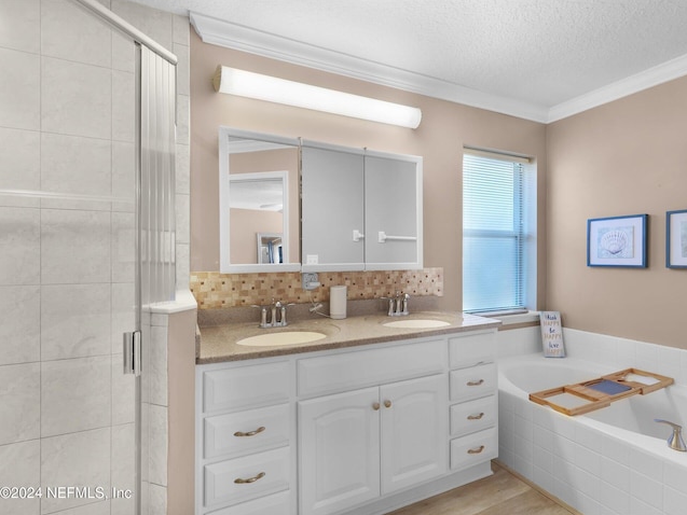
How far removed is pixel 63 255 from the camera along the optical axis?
0.90 meters

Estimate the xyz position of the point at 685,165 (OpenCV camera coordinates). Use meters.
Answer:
(1.99, -0.54, 2.11)

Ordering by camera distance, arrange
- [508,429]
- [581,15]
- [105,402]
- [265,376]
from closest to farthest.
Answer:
[105,402], [265,376], [581,15], [508,429]

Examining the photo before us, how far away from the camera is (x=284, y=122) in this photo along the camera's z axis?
2.01 m

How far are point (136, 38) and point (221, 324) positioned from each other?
1.28 metres

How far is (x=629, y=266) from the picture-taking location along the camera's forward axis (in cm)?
237

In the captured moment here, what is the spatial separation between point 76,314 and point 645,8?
2.56 m

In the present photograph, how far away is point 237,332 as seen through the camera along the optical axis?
1721 millimetres

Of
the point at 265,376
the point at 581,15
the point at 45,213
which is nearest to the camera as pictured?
the point at 45,213

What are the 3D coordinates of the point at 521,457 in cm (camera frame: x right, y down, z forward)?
(100, 113, 204)

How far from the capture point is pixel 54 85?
88cm

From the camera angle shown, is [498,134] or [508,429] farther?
[498,134]

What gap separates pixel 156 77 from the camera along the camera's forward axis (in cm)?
119

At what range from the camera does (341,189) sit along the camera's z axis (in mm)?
2088

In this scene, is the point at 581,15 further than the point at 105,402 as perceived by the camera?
Yes

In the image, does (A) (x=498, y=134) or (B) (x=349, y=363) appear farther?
(A) (x=498, y=134)

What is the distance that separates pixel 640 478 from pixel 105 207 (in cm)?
224

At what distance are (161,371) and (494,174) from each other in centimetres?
263

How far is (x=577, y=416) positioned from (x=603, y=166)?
5.68ft

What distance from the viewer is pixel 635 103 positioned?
234cm

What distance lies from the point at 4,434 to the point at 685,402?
2974 millimetres

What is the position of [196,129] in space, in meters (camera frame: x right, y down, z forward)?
(-0.73, -0.64, 1.80)

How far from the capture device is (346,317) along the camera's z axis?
2143 mm
